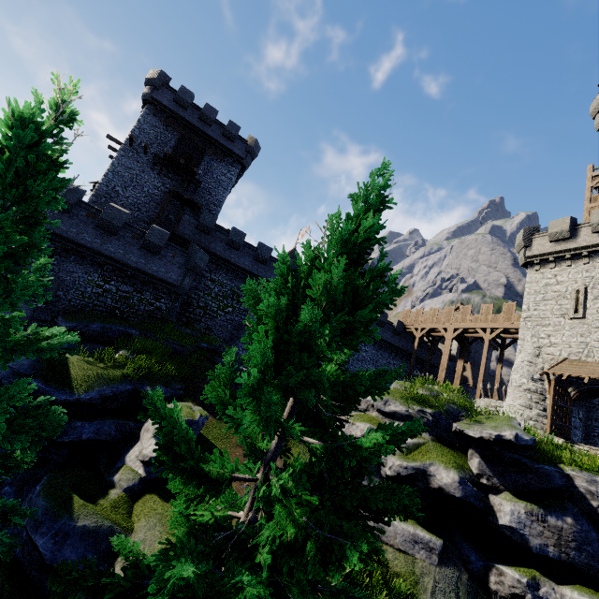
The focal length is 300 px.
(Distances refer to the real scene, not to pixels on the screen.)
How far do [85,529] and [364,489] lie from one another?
925cm

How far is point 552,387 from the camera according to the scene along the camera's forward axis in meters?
19.5

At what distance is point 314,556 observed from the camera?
3098 mm

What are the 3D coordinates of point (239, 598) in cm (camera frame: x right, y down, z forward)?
(-59, 290, 291)

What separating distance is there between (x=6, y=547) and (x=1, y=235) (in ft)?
15.6

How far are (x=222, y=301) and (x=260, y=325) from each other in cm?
2457

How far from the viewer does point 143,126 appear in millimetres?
27641

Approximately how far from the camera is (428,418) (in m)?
14.0

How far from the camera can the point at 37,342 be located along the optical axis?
566 centimetres

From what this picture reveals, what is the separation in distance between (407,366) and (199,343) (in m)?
28.2

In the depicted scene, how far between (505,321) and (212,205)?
99.6ft

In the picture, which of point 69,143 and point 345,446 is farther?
point 69,143

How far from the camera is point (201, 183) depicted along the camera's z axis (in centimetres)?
2942

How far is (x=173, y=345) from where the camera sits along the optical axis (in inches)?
786

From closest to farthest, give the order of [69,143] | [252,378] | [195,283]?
[252,378]
[69,143]
[195,283]

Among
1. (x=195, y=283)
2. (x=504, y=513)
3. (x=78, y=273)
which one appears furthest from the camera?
(x=195, y=283)

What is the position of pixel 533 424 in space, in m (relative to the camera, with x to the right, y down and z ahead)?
(15.69, 8.36, 20.05)

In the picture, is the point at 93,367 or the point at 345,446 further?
the point at 93,367

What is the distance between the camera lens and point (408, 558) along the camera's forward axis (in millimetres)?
11773

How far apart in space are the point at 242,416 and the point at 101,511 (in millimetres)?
8207

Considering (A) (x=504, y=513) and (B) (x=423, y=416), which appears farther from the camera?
(B) (x=423, y=416)

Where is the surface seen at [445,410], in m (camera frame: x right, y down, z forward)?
(7.13, 5.44, 14.68)

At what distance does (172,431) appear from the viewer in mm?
4371
